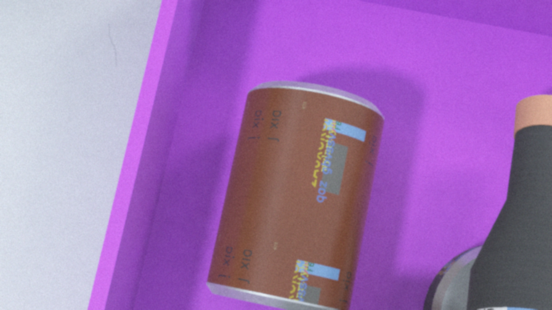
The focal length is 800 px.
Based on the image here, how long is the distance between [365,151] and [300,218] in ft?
0.163

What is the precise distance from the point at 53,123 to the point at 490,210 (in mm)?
257

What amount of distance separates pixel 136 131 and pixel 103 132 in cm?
8.4

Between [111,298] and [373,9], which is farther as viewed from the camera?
[373,9]

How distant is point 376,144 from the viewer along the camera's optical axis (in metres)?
0.408

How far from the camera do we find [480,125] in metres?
0.461

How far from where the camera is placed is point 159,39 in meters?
0.397

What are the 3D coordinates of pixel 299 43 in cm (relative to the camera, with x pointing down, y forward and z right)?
(-6.5, 47.1, 1.4)

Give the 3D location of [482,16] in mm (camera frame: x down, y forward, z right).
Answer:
(-80, 461, 119)

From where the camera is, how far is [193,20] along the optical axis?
45.3 centimetres

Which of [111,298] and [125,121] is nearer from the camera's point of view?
[111,298]

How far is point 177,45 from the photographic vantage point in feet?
1.383

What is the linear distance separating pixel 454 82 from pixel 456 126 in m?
0.026

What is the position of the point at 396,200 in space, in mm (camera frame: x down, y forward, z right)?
(26, 454, 68)

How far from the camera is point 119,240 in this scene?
1.248 feet

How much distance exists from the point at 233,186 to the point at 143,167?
4.6 centimetres

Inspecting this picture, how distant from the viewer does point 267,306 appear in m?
0.444

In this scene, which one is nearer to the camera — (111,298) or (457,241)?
(111,298)

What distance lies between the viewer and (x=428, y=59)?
0.468 metres

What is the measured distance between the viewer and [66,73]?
47.3 centimetres

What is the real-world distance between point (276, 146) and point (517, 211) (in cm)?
11.9
